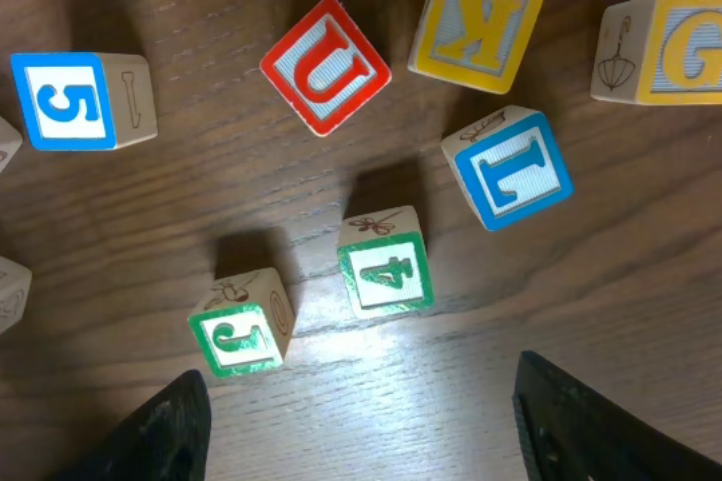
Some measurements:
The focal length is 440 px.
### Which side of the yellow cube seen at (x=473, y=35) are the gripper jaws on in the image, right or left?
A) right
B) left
B

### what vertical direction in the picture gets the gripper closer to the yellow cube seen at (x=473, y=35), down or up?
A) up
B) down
A

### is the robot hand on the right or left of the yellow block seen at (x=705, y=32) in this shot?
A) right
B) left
B

